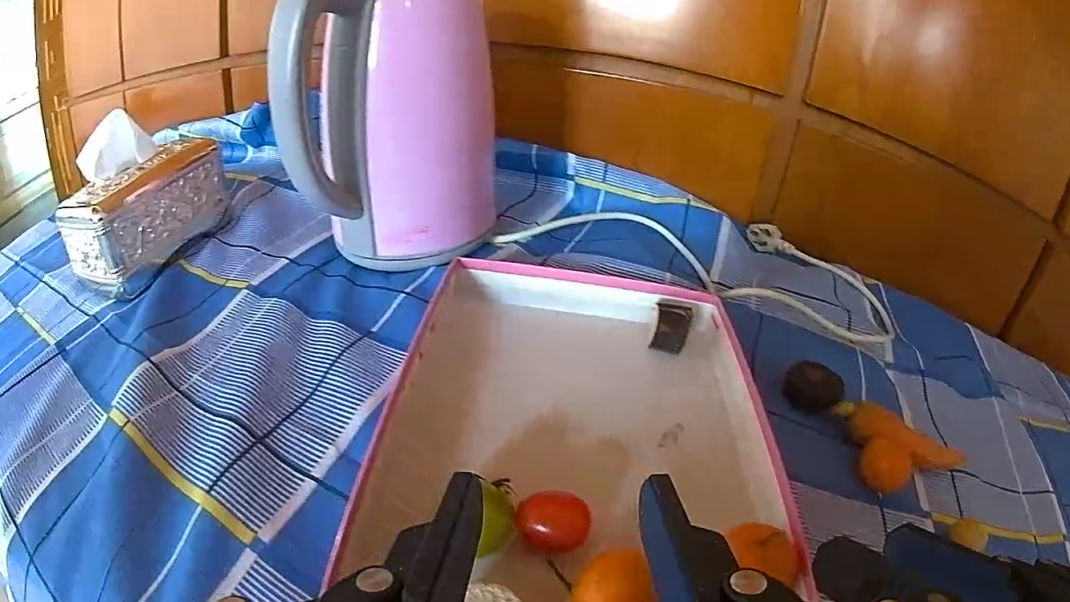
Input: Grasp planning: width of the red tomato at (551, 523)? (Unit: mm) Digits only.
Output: 31
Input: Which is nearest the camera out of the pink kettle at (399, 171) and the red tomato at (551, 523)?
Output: red tomato
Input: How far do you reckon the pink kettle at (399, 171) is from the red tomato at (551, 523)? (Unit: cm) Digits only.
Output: 25.9
